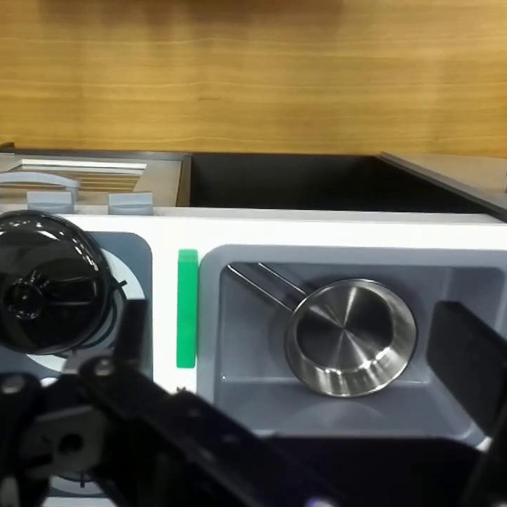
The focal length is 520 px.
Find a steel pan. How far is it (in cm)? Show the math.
Position in the image: (344, 331)
Edges: (309, 387), (325, 286)
Size in pixels = sqrt((325 - 309)^2 + (387 - 286)^2) = 102 px
Actual size ≈ 9.8 cm
Depth = focal length * actual size / size in pixels = 520 * 9.8 / 102 = 50.0 cm
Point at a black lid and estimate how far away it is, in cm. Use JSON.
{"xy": [28, 275], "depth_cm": 39.7}
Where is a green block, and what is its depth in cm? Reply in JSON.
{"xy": [187, 309], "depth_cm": 41.2}
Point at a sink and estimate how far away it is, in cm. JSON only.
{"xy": [365, 255], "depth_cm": 39.9}
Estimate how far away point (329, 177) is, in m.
0.834
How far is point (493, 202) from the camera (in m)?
0.472
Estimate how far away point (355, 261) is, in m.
0.401
